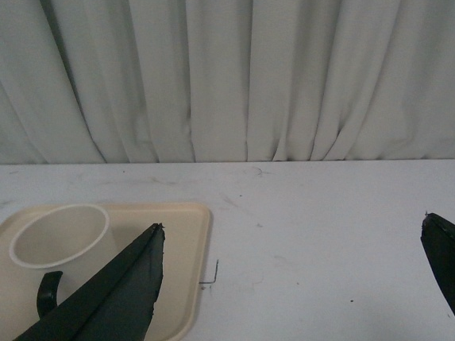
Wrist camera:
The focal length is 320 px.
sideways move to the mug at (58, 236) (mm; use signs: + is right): -240
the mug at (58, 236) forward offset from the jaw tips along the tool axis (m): 0.194
